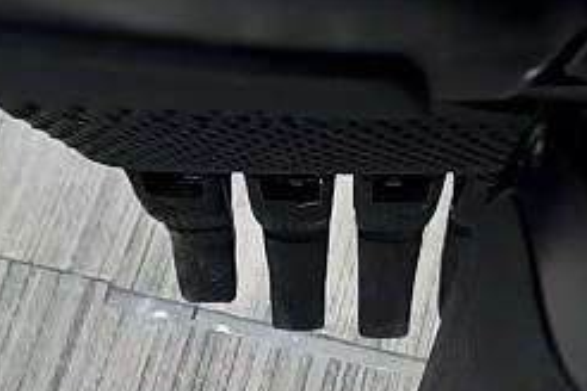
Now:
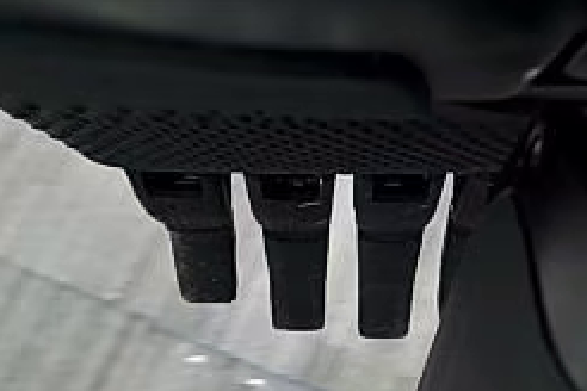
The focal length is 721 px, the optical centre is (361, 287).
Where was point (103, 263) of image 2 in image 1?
[55, 233]
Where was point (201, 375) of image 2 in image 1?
[167, 328]
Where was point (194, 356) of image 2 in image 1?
[158, 311]
